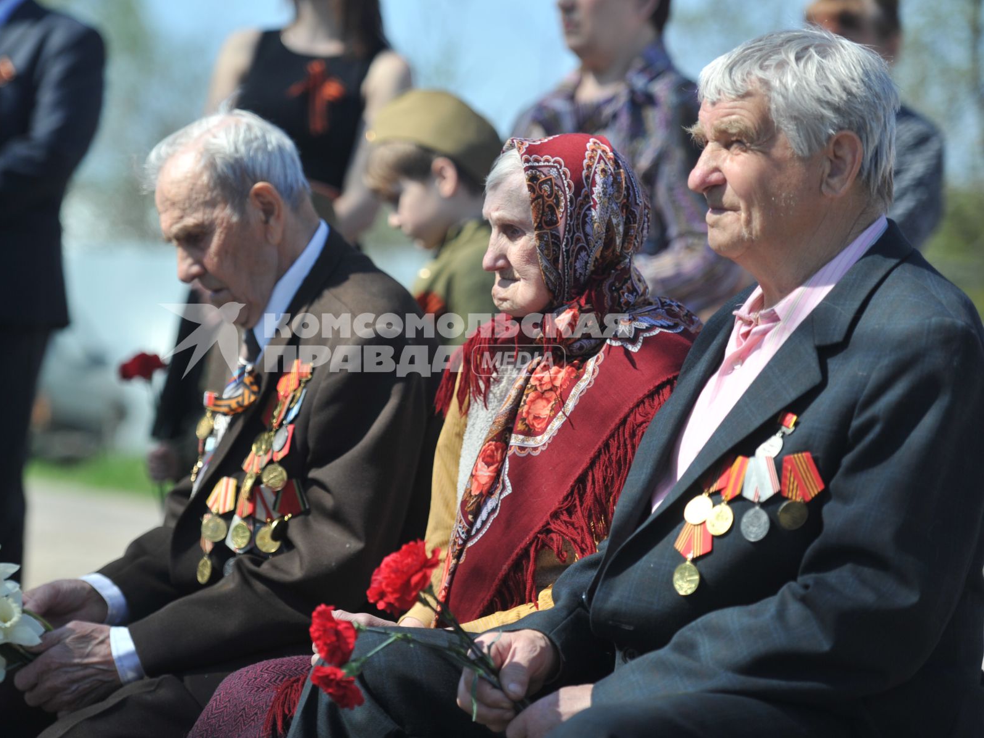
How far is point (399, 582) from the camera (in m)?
4.387
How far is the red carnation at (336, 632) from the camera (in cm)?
445.7
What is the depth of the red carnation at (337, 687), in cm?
447.3
